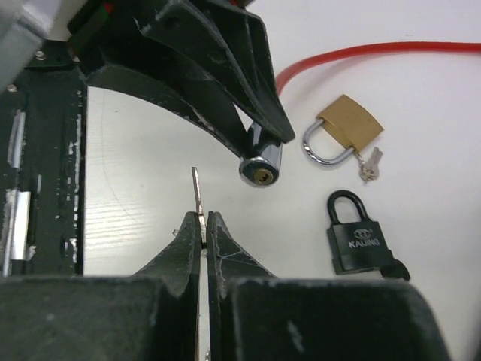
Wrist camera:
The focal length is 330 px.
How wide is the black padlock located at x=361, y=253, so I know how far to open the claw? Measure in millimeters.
Around 54 millimeters, I'd say.
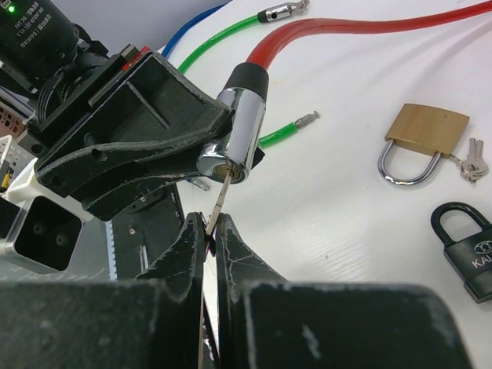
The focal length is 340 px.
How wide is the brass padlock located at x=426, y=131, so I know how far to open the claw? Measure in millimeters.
Around 61 millimeters, I'd say.
